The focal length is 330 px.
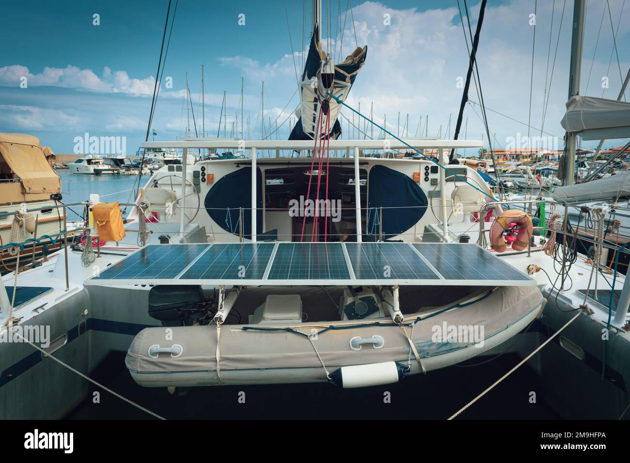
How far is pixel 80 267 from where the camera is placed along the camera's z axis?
17.3ft

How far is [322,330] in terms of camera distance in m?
3.38

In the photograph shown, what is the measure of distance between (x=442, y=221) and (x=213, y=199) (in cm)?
469

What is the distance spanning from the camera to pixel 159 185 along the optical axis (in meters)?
8.70

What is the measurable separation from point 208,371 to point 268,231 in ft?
14.9

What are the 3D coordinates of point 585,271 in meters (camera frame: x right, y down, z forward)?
(4.06, 0.60, 5.02)

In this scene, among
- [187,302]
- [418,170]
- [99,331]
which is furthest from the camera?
[418,170]

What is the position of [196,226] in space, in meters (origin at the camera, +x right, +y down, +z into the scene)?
(-2.48, -0.11, 6.99)

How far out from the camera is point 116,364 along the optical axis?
4859 mm

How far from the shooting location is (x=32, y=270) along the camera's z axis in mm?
5336

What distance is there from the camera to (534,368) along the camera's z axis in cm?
455

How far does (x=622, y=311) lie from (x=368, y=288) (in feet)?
8.43

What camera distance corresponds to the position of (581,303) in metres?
3.93

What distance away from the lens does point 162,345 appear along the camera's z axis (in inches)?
128

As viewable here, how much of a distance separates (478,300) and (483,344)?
1.93 ft

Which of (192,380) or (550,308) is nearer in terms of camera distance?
(192,380)

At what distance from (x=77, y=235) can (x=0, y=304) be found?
4337 mm

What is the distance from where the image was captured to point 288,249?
4.54 m

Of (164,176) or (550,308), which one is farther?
(164,176)

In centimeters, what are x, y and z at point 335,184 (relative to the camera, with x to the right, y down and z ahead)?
(46, -108, 770)

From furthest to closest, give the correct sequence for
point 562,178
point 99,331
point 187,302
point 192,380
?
point 562,178, point 99,331, point 187,302, point 192,380

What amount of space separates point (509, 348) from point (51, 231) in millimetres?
15077
